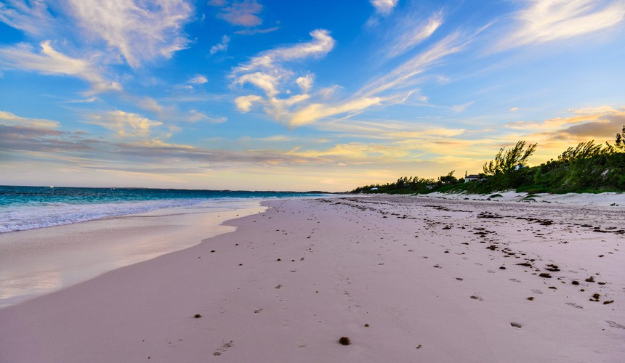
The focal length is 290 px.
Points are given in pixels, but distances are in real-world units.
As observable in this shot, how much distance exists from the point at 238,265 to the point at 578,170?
153ft

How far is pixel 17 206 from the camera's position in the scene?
25.3 metres

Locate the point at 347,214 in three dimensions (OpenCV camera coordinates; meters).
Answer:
(2.53, 2.37, 21.02)

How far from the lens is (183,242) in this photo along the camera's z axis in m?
10.0

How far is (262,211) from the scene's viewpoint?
2589 centimetres

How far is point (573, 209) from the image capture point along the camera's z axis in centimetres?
2056

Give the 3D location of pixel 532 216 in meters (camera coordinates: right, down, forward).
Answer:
(11.98, 1.92, 15.97)

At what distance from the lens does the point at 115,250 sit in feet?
28.1

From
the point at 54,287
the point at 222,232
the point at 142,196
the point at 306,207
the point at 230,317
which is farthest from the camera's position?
the point at 142,196

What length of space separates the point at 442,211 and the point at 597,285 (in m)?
17.1

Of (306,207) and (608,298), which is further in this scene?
(306,207)

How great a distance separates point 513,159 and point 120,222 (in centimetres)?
6577

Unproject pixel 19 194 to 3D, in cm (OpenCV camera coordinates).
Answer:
(-5749, 264, 5744)

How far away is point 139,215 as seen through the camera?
2047cm

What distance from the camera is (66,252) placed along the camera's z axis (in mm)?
8195

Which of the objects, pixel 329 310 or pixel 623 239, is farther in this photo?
pixel 623 239

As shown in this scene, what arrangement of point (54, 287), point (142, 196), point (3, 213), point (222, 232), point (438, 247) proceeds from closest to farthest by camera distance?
point (54, 287)
point (438, 247)
point (222, 232)
point (3, 213)
point (142, 196)

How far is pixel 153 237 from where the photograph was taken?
36.8 feet

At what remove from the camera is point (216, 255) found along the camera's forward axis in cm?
796

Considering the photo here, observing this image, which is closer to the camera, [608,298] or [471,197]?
[608,298]

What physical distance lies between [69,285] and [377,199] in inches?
2111

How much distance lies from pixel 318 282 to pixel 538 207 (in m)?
24.5

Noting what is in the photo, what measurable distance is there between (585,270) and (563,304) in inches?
94.9
